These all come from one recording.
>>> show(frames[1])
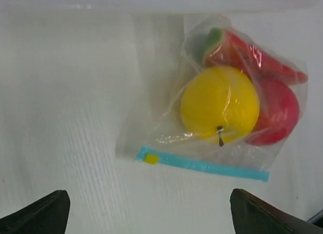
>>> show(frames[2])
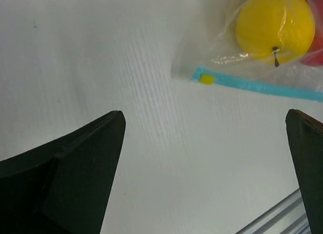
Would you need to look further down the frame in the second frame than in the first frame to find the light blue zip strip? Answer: no
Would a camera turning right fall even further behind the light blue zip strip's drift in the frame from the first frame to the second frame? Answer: no
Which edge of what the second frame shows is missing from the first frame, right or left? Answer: left
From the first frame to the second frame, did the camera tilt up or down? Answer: down
